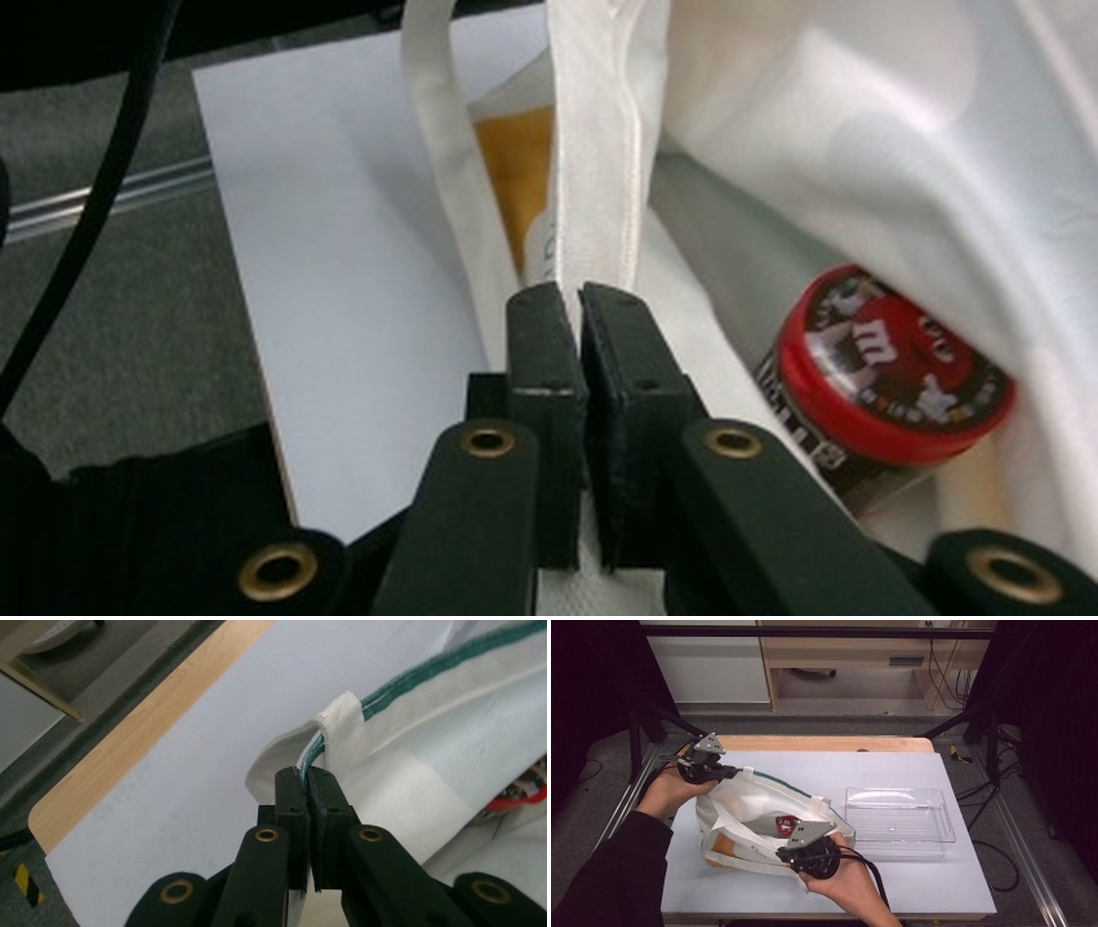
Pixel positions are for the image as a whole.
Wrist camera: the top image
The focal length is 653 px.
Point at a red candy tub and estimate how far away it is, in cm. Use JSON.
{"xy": [880, 386], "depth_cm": 18.7}
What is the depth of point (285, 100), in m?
0.375
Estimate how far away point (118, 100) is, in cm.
130.2
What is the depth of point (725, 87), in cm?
23.3
